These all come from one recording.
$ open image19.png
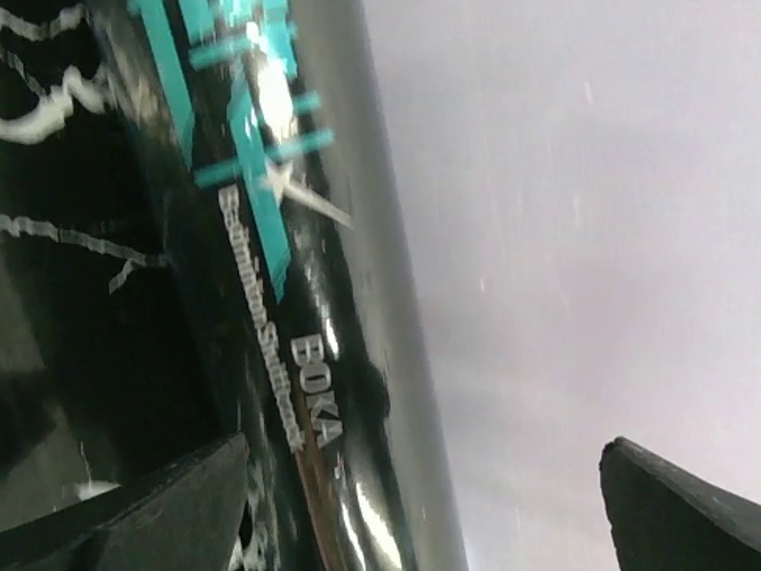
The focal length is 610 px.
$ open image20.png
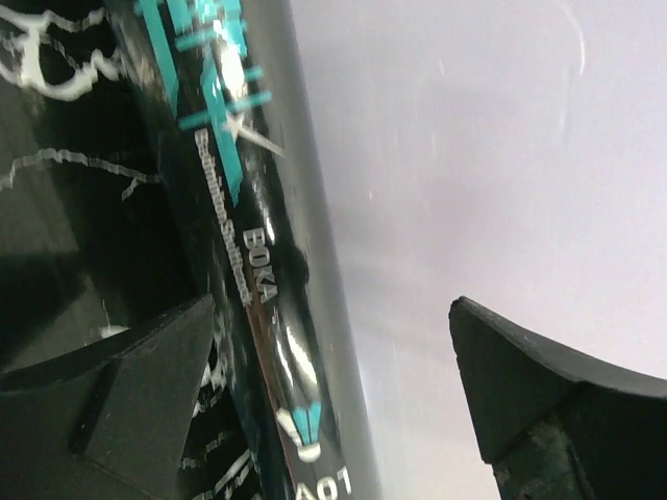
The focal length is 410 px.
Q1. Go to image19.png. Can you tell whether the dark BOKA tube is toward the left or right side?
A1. left

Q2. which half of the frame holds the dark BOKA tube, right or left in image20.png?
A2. left

